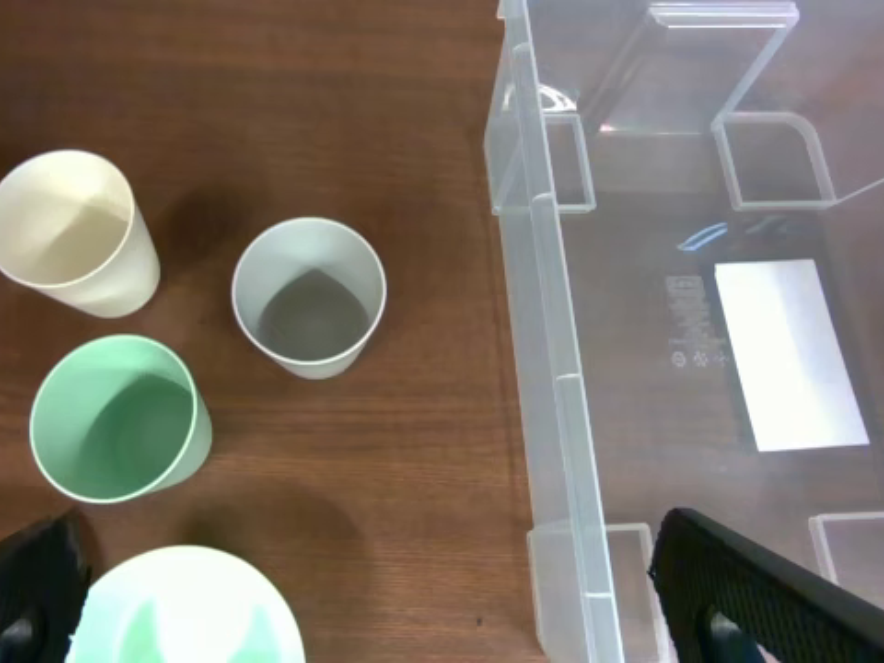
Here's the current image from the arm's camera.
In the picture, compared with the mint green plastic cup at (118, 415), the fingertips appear lower.
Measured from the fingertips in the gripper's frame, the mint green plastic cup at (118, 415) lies 14.8cm left, 12.2cm down and 21.6cm forward.
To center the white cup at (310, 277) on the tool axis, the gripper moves 4.0cm left and 5.7cm down.
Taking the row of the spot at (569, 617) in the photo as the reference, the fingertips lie above it.
